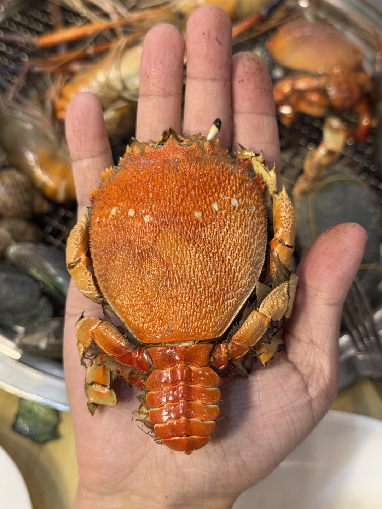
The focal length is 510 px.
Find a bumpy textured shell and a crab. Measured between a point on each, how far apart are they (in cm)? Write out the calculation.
Bumpy textured shell: at (177, 238), depth ≈ 20.0 cm
Crab: at (181, 279), depth ≈ 19.9 cm
Offset across the image ≈ 1.6 cm
Depth offset = 20.0 - 19.9 = 0.1 cm
Distance = sqrt(offset across the image^2 + depth offset^2) = sqrt(1.6^2 + 0.1^2) = 1.6 cm
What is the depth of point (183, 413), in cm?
19.3
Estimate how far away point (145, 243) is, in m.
0.202
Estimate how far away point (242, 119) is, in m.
0.265
